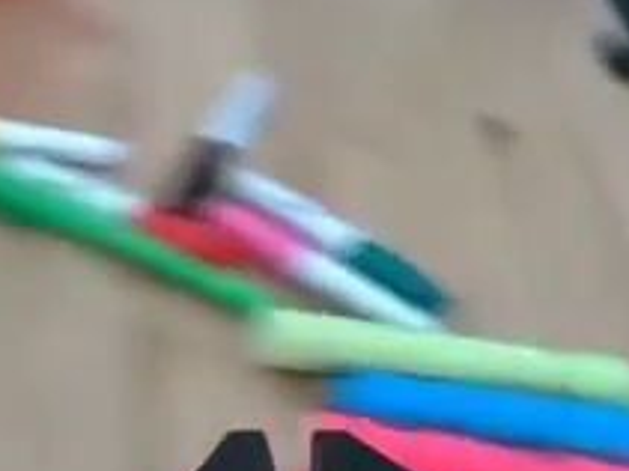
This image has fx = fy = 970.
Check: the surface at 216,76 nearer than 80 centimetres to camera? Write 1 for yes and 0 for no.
1
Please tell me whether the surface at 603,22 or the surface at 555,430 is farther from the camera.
In this photo, of the surface at 603,22 and the surface at 555,430, the more distant one is the surface at 603,22.
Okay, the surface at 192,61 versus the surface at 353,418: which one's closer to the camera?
Depth-wise, of the surface at 192,61 and the surface at 353,418, the nearer is the surface at 353,418.
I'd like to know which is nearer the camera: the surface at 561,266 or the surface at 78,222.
Depth-wise, of the surface at 561,266 and the surface at 78,222, the nearer is the surface at 78,222.
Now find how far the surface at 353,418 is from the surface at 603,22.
The direct distance between the surface at 603,22 and the surface at 353,418 works out to 31.3 centimetres.
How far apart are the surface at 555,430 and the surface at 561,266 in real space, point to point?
The vector from the surface at 555,430 to the surface at 561,266 has a length of 9.4 centimetres.
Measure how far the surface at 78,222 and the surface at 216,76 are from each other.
From the surface at 78,222 to the surface at 216,76 it is 11.6 centimetres.
